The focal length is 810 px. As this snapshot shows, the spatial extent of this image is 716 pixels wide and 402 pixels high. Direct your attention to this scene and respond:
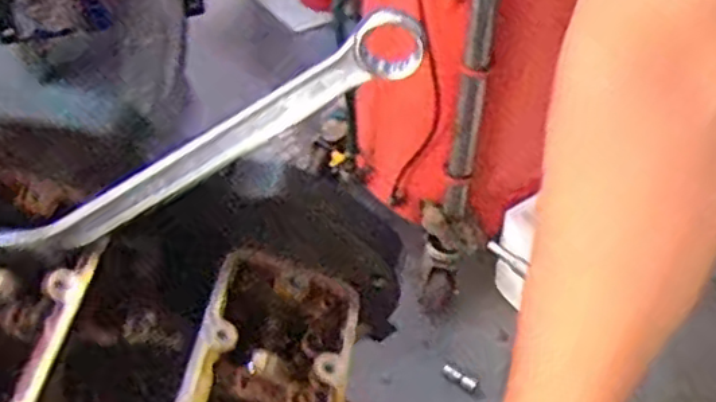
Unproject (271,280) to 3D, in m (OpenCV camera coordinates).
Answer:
(-0.051, 0.047, 0.489)

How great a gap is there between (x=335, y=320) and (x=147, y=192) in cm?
14.0

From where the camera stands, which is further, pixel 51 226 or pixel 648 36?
pixel 51 226

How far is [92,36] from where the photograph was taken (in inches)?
64.72

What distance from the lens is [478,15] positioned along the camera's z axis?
1014 mm

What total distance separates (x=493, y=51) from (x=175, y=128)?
0.896 meters

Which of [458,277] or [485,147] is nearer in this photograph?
[485,147]

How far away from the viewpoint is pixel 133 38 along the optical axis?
1643 millimetres

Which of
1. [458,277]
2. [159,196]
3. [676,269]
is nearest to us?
[676,269]

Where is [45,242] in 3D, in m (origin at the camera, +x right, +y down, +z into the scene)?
(-0.165, 0.022, 0.449)

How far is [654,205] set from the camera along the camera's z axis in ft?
1.140

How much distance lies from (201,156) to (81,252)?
87mm

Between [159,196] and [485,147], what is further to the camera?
[485,147]

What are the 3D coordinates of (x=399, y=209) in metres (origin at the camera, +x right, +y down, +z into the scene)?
(0.069, 0.013, 1.347)

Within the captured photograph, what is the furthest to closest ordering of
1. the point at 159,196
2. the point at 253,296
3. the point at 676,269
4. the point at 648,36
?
the point at 253,296 > the point at 159,196 > the point at 676,269 > the point at 648,36

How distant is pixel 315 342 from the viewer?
502 mm

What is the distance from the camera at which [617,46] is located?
0.325 meters

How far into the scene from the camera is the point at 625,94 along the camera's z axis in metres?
0.329

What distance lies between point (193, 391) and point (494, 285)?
94.5 cm

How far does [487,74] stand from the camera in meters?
1.083

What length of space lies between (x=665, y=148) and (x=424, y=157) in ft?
3.043

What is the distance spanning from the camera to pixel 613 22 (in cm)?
32.4

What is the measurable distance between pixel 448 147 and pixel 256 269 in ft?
2.501
